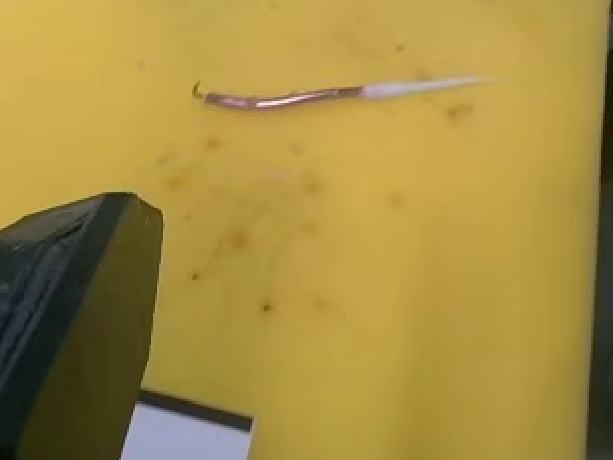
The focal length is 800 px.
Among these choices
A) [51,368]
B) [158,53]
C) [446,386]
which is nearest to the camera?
[51,368]

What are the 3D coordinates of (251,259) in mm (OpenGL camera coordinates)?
(-14, -7, -206)

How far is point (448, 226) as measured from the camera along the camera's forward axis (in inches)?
8.78

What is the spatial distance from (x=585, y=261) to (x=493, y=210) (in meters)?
0.030

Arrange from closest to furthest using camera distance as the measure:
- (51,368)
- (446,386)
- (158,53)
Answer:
(51,368) → (446,386) → (158,53)

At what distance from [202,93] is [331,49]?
1.93 inches

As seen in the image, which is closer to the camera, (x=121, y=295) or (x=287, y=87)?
(x=121, y=295)

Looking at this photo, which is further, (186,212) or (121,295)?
(186,212)

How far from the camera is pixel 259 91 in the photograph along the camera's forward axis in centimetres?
24.3

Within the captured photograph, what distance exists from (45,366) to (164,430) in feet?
0.346

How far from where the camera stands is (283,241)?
8.31 inches

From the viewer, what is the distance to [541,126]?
256mm

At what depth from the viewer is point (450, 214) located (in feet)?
0.741

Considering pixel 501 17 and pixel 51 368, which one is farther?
pixel 501 17

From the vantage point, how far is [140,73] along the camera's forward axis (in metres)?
0.239

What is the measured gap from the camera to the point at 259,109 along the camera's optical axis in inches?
9.38

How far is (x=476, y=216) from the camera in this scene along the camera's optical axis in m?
0.227

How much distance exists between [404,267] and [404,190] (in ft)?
0.087

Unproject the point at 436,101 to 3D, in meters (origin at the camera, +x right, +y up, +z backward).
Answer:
(0.042, 0.042, -0.254)

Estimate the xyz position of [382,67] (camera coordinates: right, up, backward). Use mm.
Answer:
(25, 54, -260)

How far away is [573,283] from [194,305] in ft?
0.339

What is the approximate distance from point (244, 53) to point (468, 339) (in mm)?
115

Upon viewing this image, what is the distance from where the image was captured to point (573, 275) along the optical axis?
0.722 ft
